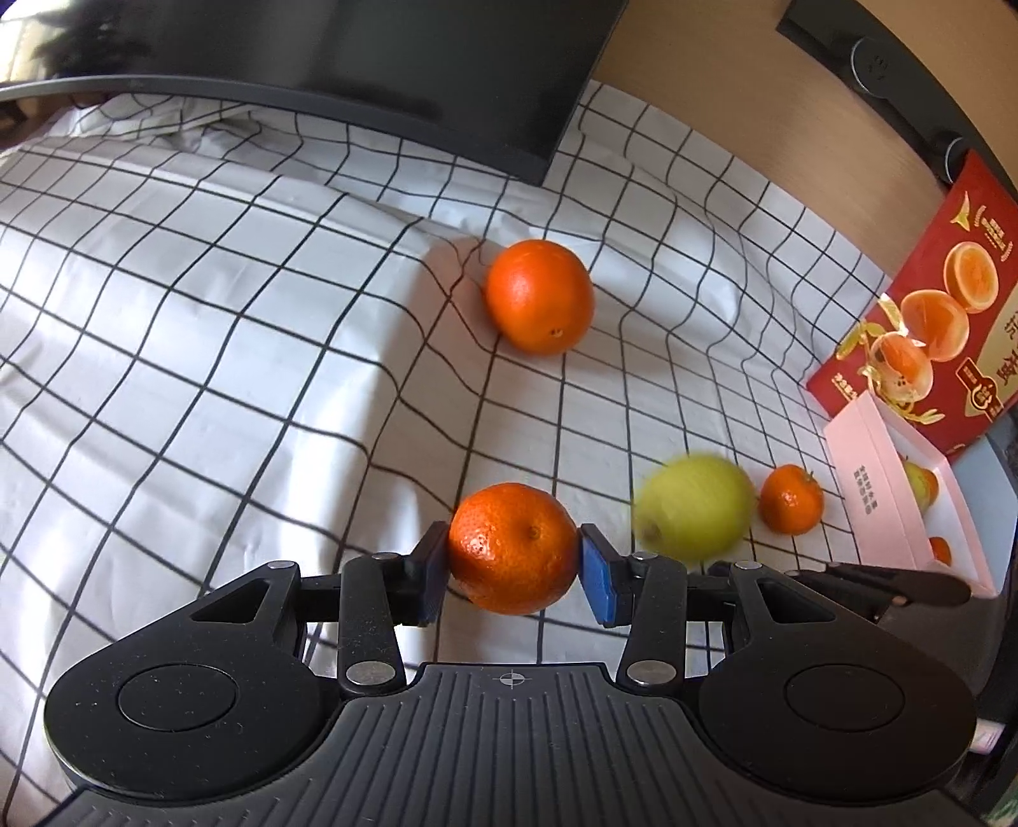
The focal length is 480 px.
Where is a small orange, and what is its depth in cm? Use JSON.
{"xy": [514, 544], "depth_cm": 12.6}
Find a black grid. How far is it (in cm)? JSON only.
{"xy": [252, 354], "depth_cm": 19.4}
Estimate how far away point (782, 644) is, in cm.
6.1
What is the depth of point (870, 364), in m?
0.40
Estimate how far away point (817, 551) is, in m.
0.29
